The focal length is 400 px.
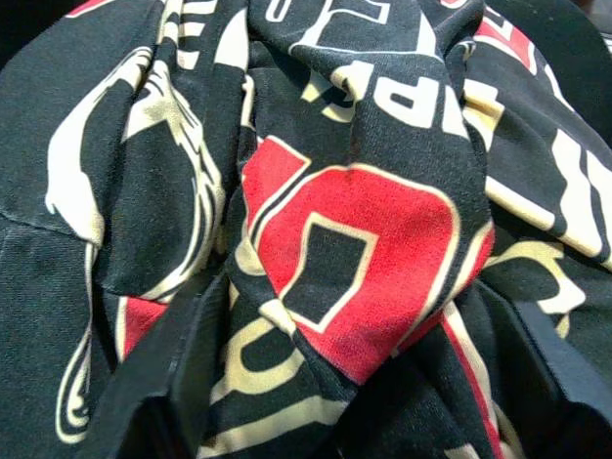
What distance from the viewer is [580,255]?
107 mm

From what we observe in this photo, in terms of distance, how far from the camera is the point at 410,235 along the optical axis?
7.3 cm

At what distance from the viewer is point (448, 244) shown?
0.237 ft

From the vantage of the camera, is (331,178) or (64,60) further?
(64,60)

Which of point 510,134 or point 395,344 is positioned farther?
point 510,134

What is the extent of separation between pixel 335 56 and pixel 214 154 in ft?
0.128

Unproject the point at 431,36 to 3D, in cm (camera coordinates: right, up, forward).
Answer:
(3.2, 4.9, 10.0)

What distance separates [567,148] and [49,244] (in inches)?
5.26

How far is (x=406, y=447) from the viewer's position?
0.084 meters

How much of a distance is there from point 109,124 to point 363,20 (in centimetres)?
6.9

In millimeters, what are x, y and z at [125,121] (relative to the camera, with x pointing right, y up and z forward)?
(-45, 27, 99)

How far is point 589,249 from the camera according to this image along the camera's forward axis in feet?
0.328

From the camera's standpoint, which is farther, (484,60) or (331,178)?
(484,60)

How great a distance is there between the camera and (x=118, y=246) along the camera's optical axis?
91 mm

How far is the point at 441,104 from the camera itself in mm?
81

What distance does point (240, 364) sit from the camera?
0.298 ft

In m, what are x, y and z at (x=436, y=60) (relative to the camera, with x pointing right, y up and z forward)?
(0.030, 0.039, 0.092)

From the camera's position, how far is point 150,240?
3.66 inches

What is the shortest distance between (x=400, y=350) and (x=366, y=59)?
0.212 ft

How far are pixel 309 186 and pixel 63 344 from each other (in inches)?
2.61

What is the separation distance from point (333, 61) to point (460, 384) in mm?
78
